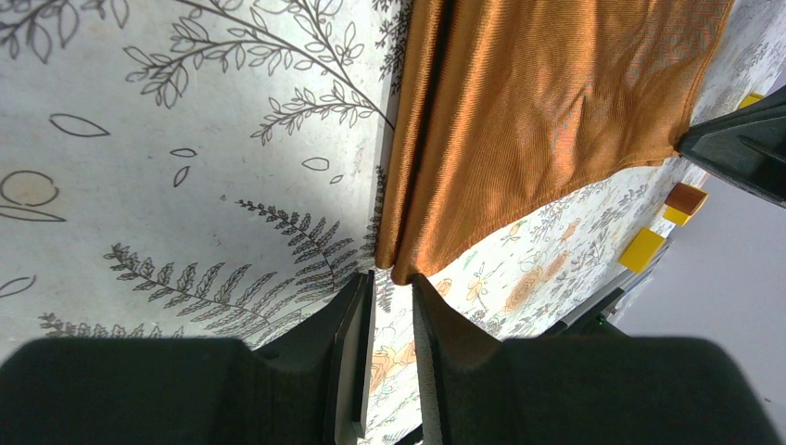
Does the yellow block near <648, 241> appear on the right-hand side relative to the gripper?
Yes
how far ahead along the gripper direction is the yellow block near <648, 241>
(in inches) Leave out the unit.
8.0
